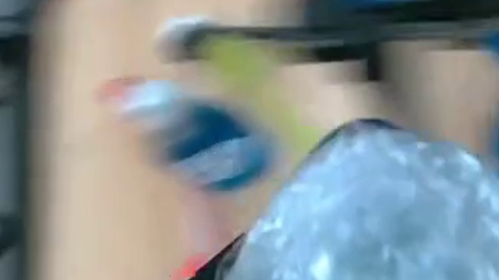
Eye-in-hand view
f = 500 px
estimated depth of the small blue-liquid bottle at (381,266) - 65 millimeters.
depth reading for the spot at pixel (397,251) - 65 millimeters.
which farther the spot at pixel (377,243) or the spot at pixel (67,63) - The spot at pixel (67,63).
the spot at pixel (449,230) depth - 66 millimeters.
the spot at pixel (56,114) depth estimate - 571 millimeters.
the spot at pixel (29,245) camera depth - 525 millimeters.
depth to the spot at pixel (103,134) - 545 millimeters.
